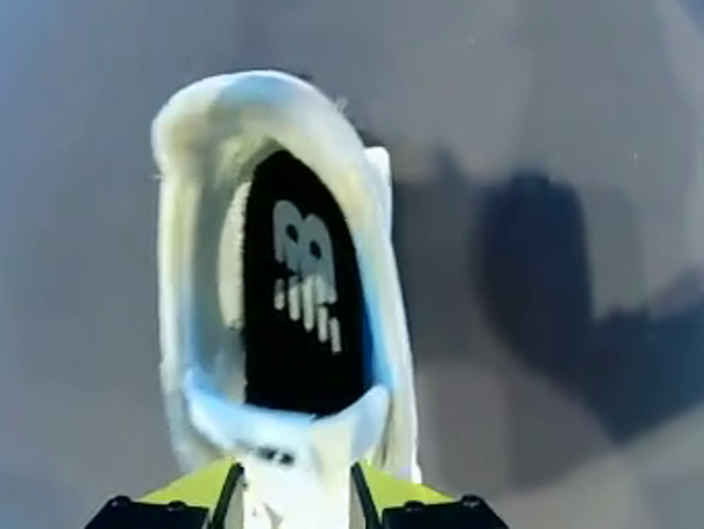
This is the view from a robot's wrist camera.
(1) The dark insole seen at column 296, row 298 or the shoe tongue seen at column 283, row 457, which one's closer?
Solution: shoe tongue
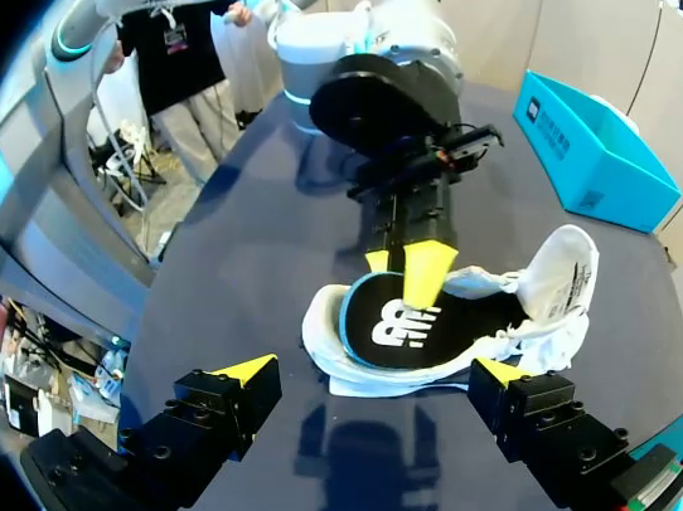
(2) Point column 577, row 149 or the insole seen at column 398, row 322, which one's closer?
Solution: insole seen at column 398, row 322
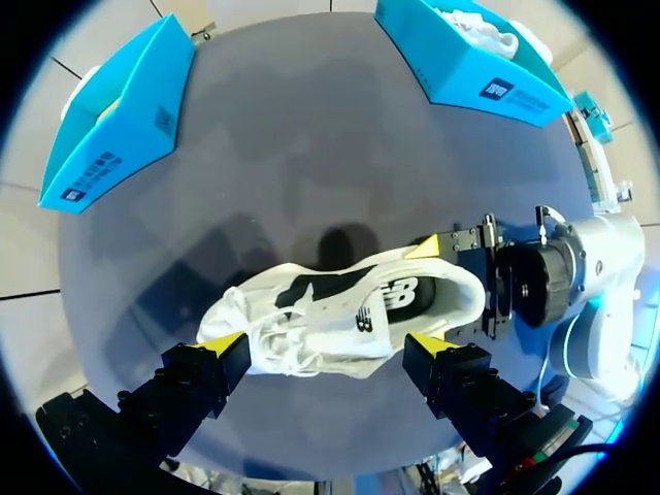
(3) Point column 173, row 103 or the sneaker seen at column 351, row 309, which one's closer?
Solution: sneaker seen at column 351, row 309
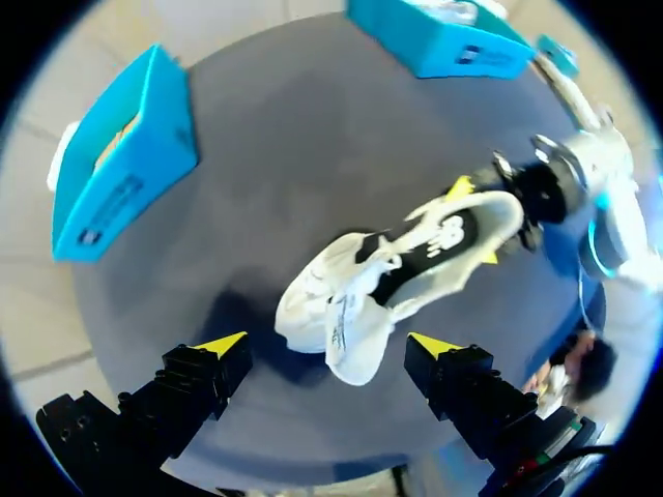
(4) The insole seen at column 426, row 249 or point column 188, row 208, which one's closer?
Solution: insole seen at column 426, row 249
